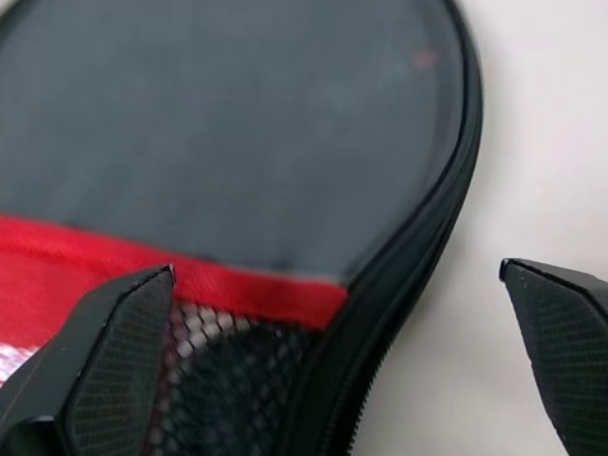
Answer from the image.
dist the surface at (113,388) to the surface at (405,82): 135 mm
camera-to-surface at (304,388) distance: 111 mm
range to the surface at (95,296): 78 mm
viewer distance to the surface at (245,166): 157 mm
